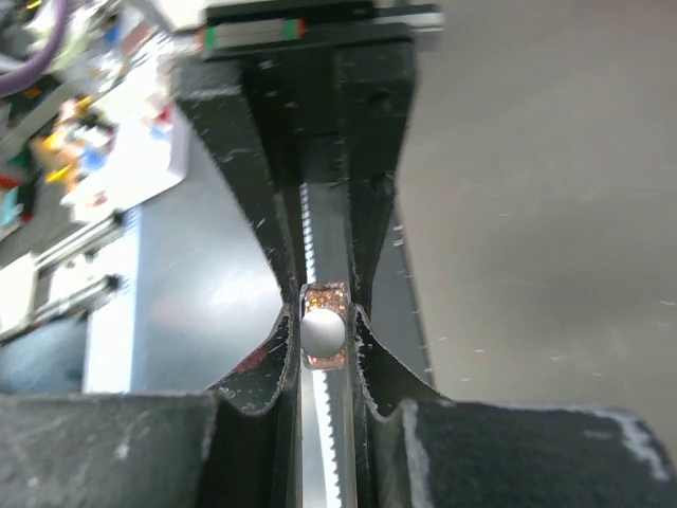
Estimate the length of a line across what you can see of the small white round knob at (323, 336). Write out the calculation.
Actual size ≈ 1.8 cm
Edge pixels: (323, 309), (323, 358)
Size in the image = 358 - 309 = 49 px
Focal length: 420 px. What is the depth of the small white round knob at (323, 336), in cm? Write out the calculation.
Depth = focal length × actual size / size in the image = 420 × 1.8 / 49 = 15.4 cm
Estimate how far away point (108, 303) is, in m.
0.715
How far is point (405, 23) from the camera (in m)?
0.111
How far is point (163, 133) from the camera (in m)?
0.677
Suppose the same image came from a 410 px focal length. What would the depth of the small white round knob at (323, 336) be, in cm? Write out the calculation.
Depth = focal length × actual size / size in the image = 410 × 1.8 / 49 = 15.1 cm
